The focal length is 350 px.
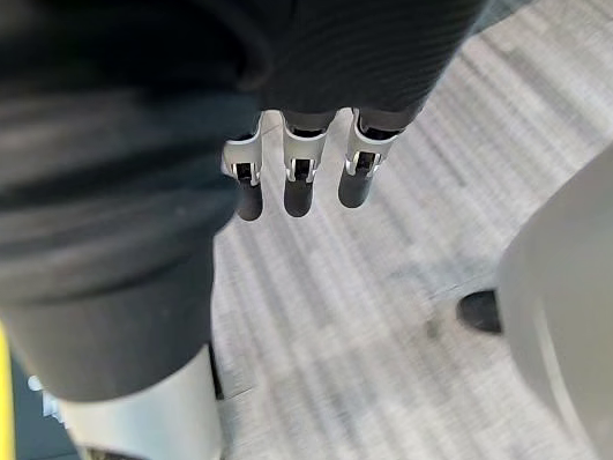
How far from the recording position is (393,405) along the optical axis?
0.535 metres

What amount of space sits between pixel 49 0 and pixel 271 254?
64.0 centimetres

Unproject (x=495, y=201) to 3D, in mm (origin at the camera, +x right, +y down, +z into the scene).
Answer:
(299, -45, 579)

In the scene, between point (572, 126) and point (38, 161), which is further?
point (572, 126)

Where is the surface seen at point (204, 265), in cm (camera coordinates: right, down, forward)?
(-1.9, 0.7, 6.4)

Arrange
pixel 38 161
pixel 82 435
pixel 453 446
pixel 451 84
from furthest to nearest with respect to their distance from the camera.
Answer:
pixel 451 84
pixel 453 446
pixel 82 435
pixel 38 161

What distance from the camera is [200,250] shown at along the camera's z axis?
6.0 cm

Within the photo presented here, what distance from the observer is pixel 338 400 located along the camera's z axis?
0.558 m

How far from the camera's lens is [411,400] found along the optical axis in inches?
20.84

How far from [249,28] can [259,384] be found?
63.4 cm

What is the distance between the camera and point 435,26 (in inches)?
2.48

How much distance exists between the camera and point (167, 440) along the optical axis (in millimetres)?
65

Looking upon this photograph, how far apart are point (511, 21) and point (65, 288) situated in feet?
2.728

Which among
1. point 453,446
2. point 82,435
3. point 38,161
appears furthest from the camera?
point 453,446

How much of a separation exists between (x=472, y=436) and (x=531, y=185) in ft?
1.250

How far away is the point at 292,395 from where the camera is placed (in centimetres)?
58.1

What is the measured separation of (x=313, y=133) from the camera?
0.126 metres

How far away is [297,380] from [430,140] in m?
0.480

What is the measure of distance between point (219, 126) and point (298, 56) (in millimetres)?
21

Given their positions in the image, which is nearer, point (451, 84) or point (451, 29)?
point (451, 29)

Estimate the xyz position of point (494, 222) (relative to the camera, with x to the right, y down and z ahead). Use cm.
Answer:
(29.3, -1.2, 57.0)

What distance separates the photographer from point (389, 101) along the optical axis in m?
0.085

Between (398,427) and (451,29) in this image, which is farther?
(398,427)
